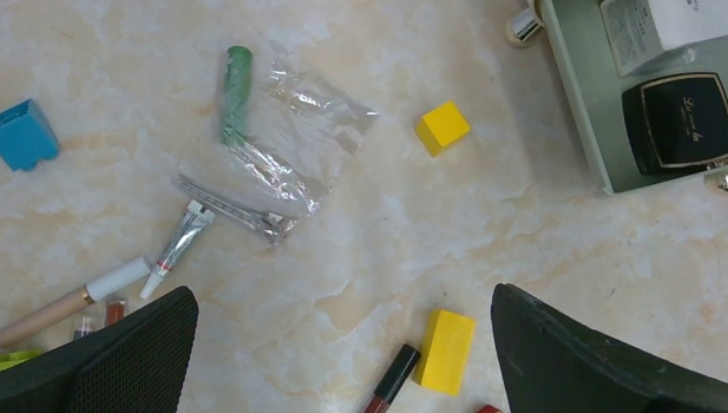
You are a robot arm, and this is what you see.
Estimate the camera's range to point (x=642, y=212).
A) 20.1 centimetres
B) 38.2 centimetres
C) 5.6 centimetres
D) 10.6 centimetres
B)
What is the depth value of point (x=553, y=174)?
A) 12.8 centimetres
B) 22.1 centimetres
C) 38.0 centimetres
C)
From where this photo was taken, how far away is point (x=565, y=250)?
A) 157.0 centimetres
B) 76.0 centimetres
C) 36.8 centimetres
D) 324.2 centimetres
C)
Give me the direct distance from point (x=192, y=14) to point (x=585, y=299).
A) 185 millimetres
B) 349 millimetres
B)
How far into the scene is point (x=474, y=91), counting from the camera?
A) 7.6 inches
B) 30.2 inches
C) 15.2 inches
C)
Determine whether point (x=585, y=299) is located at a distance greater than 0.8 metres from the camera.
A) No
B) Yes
A)
